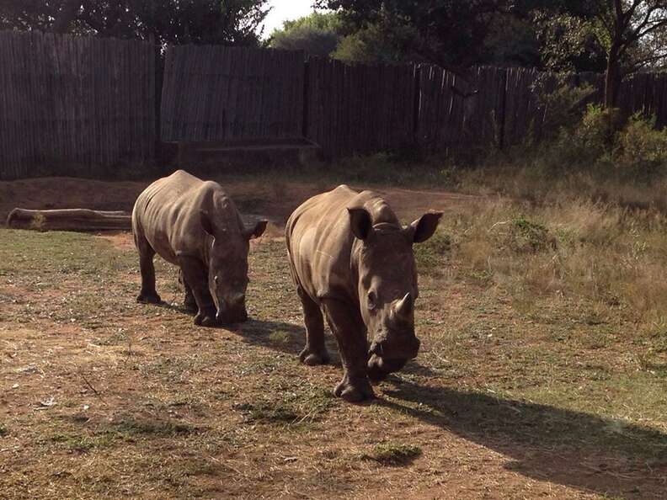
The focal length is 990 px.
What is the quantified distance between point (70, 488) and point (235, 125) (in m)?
15.8

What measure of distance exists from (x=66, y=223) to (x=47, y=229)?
0.91 ft

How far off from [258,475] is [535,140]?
1766 cm

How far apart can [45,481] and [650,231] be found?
9687 millimetres

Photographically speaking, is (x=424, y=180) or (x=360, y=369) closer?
(x=360, y=369)

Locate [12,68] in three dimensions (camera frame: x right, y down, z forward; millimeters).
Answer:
(-5664, -3199, 17500)

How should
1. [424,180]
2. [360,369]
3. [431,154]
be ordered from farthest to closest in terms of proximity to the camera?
[431,154], [424,180], [360,369]

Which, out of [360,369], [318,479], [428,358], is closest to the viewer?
[318,479]

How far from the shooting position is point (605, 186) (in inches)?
646

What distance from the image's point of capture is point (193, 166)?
19.2 meters

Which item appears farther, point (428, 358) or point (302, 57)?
point (302, 57)

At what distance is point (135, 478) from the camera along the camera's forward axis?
5090 mm

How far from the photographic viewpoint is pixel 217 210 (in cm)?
894

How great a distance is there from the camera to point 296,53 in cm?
2114

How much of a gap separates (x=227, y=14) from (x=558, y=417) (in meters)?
24.0

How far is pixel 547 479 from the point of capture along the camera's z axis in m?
5.39

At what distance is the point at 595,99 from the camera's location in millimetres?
23266

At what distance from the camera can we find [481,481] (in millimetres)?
5309

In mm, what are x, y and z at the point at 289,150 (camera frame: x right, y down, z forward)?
(-921, -2078, 20672)

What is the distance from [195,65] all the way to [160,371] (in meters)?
13.3

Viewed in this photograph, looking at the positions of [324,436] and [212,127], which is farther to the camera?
[212,127]

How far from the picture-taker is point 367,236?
246 inches

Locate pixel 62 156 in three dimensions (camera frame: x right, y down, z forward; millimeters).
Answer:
(-4952, -1717, 18156)
